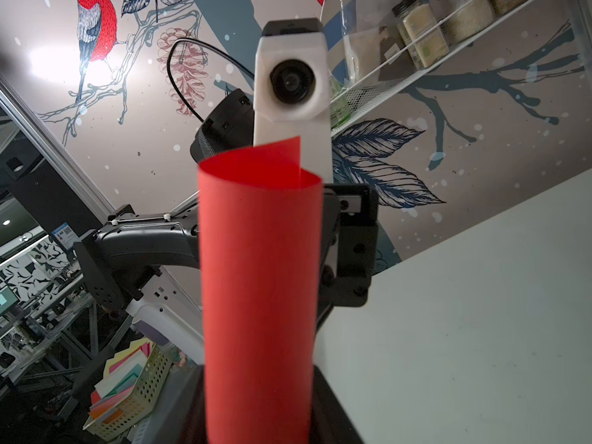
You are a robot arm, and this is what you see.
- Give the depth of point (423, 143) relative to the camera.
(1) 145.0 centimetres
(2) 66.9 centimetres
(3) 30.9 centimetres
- (2)
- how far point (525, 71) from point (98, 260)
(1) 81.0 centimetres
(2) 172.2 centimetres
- (1)
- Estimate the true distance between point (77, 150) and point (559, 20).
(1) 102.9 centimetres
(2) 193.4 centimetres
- (1)
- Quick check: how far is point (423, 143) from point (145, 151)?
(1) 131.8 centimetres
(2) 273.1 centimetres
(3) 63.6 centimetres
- (3)
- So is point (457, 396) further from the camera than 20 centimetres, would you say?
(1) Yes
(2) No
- (1)
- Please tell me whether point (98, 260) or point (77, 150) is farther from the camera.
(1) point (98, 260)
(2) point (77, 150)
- (2)
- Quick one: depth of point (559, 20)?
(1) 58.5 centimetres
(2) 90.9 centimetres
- (1)
